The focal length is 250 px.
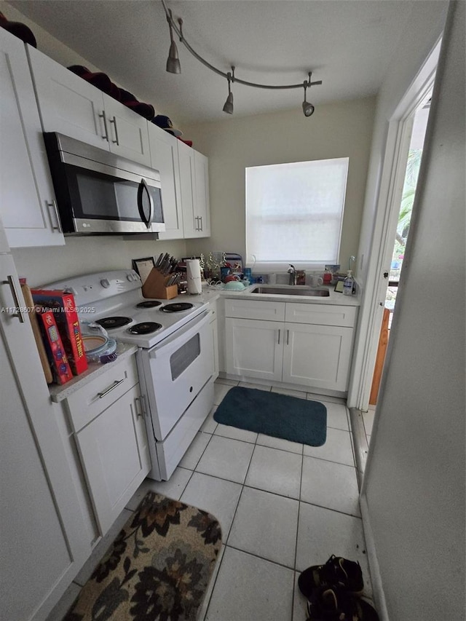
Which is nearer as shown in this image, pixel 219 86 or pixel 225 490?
pixel 225 490

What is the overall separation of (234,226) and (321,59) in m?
1.44

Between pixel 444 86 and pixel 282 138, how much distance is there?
6.26 feet

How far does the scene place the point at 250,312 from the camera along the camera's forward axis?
227cm

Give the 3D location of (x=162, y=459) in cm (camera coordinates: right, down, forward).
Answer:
(-41, 86, 142)

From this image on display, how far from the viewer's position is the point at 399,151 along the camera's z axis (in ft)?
5.08

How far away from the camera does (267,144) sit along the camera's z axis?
2.44m

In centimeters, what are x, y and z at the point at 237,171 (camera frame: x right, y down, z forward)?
(4, -147, 260)

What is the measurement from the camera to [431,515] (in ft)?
2.22

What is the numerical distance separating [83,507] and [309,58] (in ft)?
9.20

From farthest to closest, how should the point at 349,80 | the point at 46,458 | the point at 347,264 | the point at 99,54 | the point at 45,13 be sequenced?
the point at 347,264
the point at 349,80
the point at 99,54
the point at 45,13
the point at 46,458

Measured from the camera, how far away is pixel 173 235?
6.77 feet

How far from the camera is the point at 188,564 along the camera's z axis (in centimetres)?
112

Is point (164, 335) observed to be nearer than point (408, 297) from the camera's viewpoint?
No

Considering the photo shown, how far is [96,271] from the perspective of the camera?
172 cm

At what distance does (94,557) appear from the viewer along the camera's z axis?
45.7 inches

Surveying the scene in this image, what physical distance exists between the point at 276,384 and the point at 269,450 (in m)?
0.77

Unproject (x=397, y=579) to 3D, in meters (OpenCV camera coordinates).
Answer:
(0.57, 0.93, 0.85)

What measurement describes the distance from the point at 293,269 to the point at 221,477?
1943 millimetres

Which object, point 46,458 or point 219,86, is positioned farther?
point 219,86

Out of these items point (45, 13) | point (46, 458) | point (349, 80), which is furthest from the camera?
point (349, 80)

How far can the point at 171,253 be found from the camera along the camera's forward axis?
2.62 meters

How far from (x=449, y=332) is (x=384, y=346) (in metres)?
1.48
